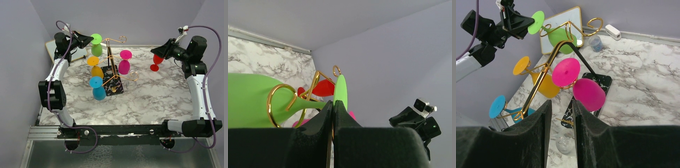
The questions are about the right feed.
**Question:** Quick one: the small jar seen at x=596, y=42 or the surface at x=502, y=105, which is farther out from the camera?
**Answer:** The small jar seen at x=596, y=42 is further.

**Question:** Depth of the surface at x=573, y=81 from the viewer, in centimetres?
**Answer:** Roughly 29.2 cm from the viewpoint.

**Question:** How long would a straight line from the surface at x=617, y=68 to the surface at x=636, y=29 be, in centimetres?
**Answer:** Close to 20.4 cm.

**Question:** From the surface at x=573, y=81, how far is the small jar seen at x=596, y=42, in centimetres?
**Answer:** Around 42.8 cm, point to point.

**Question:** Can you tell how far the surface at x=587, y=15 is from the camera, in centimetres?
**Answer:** I'd estimate 74.1 cm.

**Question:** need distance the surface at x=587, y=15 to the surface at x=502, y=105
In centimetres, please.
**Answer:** That's roughly 62.7 cm.

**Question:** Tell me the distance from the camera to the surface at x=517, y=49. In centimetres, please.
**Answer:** It's roughly 84.8 cm from the lens.

